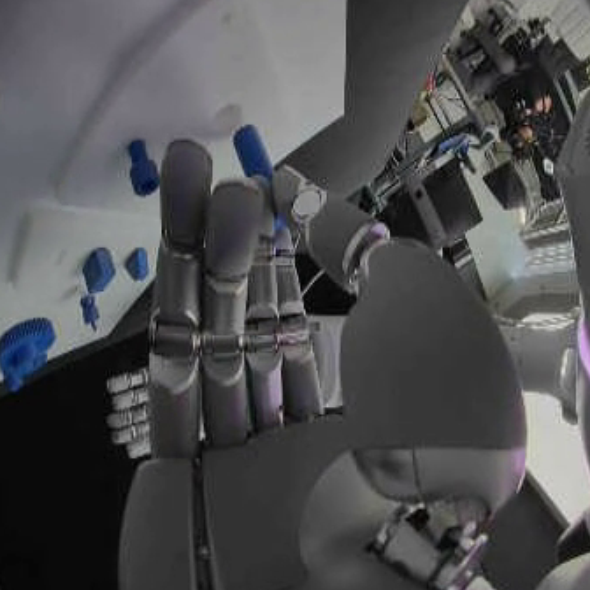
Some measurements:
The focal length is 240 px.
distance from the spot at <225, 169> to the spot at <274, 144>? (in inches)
Approx. 1.7 in
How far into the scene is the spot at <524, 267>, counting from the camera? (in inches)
Approx. 86.6 in
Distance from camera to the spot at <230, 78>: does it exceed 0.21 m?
No
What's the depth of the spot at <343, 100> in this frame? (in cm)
Approx. 17.0 cm
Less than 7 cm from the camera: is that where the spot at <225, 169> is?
No
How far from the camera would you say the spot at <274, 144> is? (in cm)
Approx. 17.5 cm
